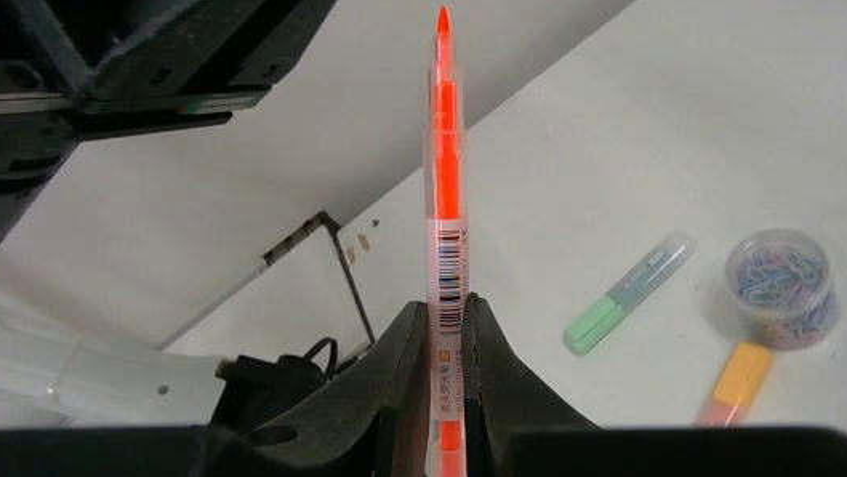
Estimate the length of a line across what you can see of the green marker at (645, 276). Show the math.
True size ≈ 12.2 cm
Endpoints: (568, 347), (689, 238)
Apparent size = √((689 - 568)² + (347 - 238)²) = 163 px
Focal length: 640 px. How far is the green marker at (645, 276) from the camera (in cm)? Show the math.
Distance = focal length · true size / apparent size = 640 · 12.2 / 163 = 47.9 cm
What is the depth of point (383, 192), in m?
0.752
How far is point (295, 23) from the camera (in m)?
0.147
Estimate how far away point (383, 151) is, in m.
0.720
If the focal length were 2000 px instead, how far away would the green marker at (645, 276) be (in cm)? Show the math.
Distance = focal length · true size / apparent size = 2000 · 12.2 / 163 = 149.7 cm
